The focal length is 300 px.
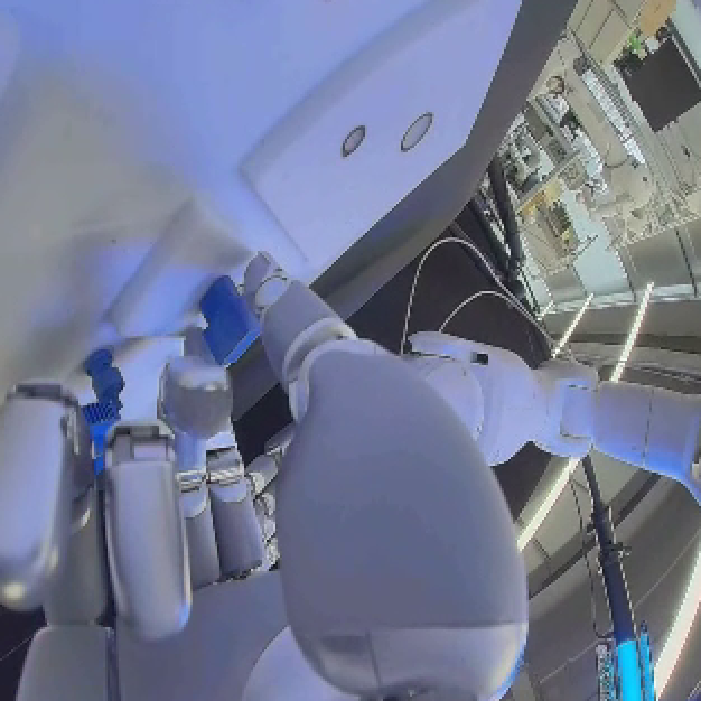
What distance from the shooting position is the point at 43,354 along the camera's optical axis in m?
0.066

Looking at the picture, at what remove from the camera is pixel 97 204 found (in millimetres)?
55

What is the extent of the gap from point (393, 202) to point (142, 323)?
0.186 m

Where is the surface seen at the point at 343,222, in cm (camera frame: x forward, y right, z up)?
(18.3, -0.2, 6.3)

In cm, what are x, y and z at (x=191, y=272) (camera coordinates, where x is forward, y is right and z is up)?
(10.3, -5.9, 2.5)

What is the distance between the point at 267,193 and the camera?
104 millimetres

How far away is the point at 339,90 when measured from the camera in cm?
9.0

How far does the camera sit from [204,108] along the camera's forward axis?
0.064m

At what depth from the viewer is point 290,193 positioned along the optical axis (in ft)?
0.375

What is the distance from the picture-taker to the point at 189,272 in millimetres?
101

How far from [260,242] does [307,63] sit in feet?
0.237

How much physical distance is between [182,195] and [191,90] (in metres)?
0.030

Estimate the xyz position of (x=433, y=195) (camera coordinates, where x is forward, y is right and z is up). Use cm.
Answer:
(31.8, 9.4, 13.4)

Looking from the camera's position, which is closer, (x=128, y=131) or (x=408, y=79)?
(x=128, y=131)

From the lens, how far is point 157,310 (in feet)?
0.331

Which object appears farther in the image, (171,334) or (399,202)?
(399,202)

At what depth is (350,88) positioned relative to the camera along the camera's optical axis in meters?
0.091

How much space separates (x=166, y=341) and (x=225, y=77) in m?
0.115

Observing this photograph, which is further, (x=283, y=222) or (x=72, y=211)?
(x=283, y=222)

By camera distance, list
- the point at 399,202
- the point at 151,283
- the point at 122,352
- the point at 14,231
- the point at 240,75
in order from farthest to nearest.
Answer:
the point at 399,202 → the point at 122,352 → the point at 151,283 → the point at 240,75 → the point at 14,231

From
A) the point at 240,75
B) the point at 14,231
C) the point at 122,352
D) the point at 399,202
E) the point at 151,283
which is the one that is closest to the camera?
the point at 14,231

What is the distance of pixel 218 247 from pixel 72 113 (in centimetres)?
7.0

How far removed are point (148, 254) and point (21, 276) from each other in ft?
0.141
